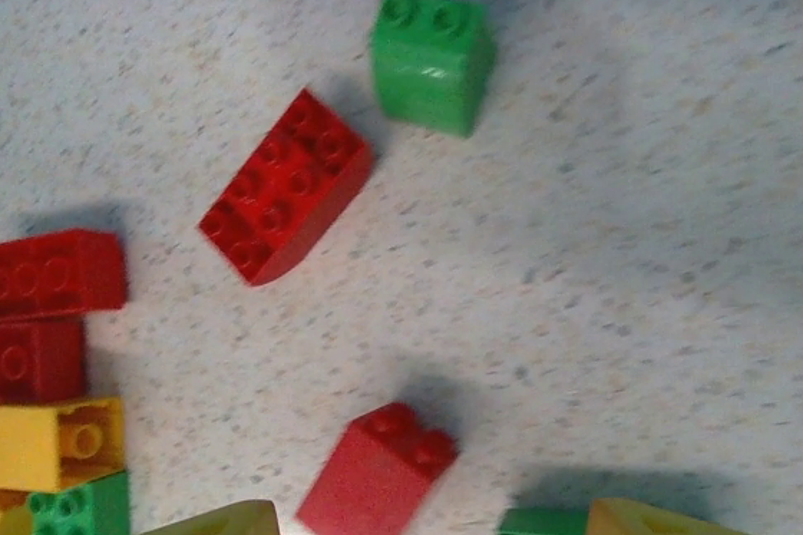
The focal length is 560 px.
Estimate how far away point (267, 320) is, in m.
0.21
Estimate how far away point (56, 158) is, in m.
0.24
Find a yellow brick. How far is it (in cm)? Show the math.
Position in the image: (50, 449)
Endpoints: (50, 404), (56, 492)
Span in the image = √((56 - 50)² + (492 - 404)²) = 88 px
Physical span ≈ 3.3 cm
Depth = focal length · physical span / span in the image = 560 · 3.3 / 88 = 21.0 cm
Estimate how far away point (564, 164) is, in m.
0.18
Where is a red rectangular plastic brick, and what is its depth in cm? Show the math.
Position in the image: (309, 169)
Endpoints: (231, 264), (343, 124)
Span in the image = √((343 - 231)² + (264 - 124)²) = 179 px
Physical span ≈ 6.1 cm
Depth = focal length · physical span / span in the image = 560 · 6.1 / 179 = 19.1 cm
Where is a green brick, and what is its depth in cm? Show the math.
Position in the image: (432, 45)
Endpoints: (371, 46), (488, 75)
Span in the image = √((488 - 371)² + (75 - 46)²) = 121 px
Physical span ≈ 3.8 cm
Depth = focal length · physical span / span in the image = 560 · 3.8 / 121 = 17.6 cm
